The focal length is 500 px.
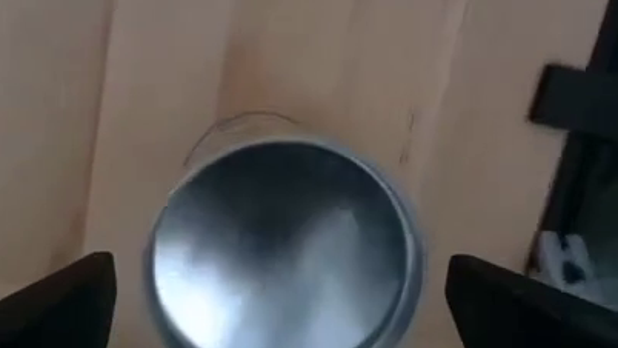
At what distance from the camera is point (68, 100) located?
7.56 inches

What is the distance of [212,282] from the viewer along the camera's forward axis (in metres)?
0.117

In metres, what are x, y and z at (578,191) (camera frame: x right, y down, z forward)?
(0.118, 0.008, 0.236)

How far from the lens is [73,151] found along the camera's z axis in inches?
7.71

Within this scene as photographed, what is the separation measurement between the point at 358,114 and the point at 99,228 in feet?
0.395

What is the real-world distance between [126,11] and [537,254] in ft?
0.680

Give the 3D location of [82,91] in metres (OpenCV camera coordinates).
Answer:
(-0.092, -0.033, 0.192)

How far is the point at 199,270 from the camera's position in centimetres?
11.6

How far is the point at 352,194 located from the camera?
0.393 ft

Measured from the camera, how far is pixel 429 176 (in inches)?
8.82

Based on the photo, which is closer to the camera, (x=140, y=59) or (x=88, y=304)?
(x=88, y=304)

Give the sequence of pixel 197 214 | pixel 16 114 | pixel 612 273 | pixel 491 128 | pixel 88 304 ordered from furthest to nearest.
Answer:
pixel 612 273 > pixel 491 128 > pixel 16 114 > pixel 197 214 > pixel 88 304

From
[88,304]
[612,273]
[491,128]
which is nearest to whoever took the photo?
[88,304]

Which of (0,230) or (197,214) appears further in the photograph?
(0,230)

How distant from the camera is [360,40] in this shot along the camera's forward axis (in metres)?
0.208

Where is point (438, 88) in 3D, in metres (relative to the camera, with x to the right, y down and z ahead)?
(0.053, -0.035, 0.217)

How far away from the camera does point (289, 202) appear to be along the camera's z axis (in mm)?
117

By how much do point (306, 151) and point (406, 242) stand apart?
1.32 inches

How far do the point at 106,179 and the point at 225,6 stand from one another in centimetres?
8.5

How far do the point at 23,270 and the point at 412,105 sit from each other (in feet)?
0.595

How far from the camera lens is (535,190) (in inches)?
9.21
